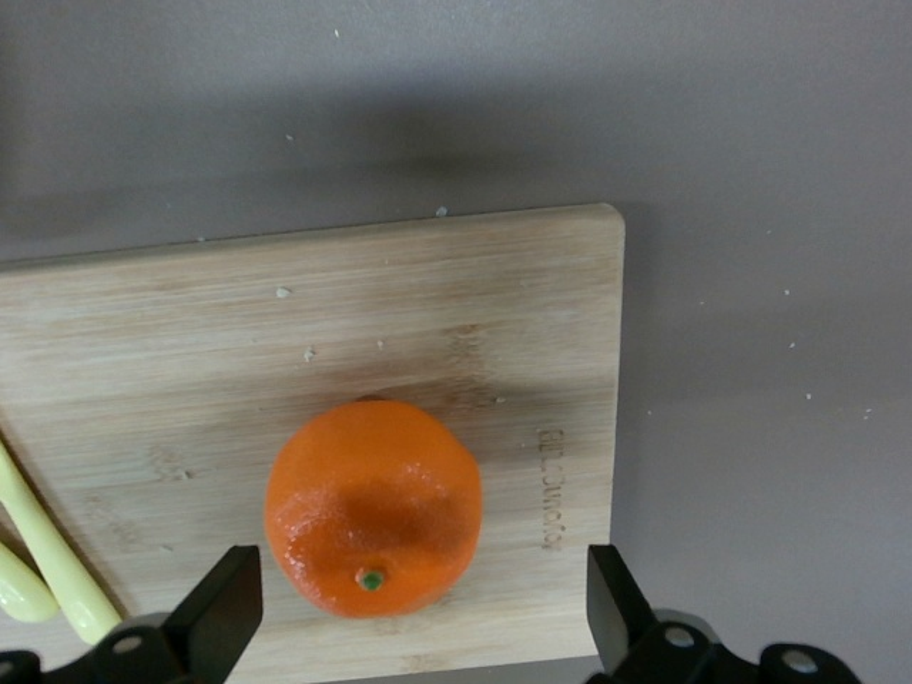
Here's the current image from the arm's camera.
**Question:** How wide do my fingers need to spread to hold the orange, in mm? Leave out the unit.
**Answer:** 70

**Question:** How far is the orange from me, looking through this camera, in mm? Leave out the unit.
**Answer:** 166

